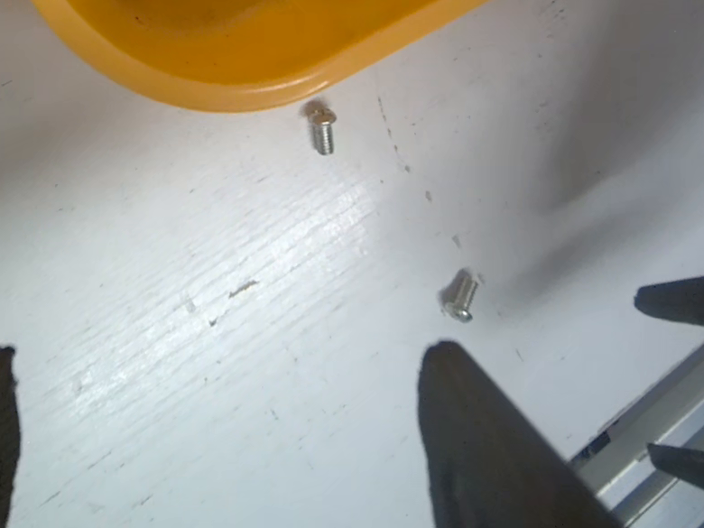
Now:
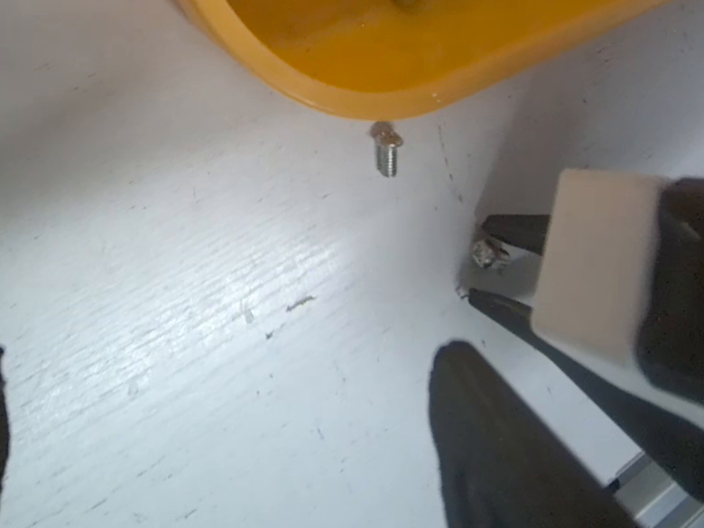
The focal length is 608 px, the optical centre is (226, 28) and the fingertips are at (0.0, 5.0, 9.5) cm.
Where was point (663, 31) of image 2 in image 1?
out of view
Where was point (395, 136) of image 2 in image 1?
[329, 114]
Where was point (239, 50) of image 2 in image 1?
[93, 56]
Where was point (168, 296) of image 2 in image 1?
[104, 293]
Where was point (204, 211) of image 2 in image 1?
[134, 207]
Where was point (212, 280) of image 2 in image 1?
[149, 274]
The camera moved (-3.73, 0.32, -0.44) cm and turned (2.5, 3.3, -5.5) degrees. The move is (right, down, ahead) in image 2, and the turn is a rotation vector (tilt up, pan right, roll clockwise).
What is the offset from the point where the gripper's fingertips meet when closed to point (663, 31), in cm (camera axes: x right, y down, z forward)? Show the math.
Match in image 1: out of view, so can't triangulate
Estimated depth ≈ 24.5 cm
Right of the camera = (x - centre x) × depth / focal length = (663 - 226) × 24.5 / 608 = 17.6 cm
Down from the camera = (y - centre y) × depth / focal length = (31 - 28) × 24.5 / 608 = 0.1 cm
Offset = (right, down, depth) - fingertips = (17.6, 0.1, 24.5) - (0.0, 5.0, 9.5) = (17.6, -4.9, 15.0) cm
Between the fingers? no
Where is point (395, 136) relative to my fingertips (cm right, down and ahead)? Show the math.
Match in image 1: (329, 114)
Lens distortion: small
Without the rotation = (329, 114) rotated by (-2.5, -3.3, 5.5) degrees = (284, 148)
Parallax in x = 284 - 395 = -111 px
Pixels from centre = 284 - 226 = 58 px
Depth = (focal length × move right - pixels from centre × move ahead) / parallax = (608 × (-3.73) - 58 × (-0.44)) / (-111) = (-2267.84 - (-25.52)) / (-111) = -2242.32 / (-111) = 20.2 cm
Right of the camera ≈ 5.6 cm
Down from the camera ≈ 3.4 cm
Offset = (right, down, depth) - fingertips = (5.6, 3.4, 20.2) - (0.0, 5.0, 9.5) = (5.6, -1.6, 10.7) cm
Between the fingers? no
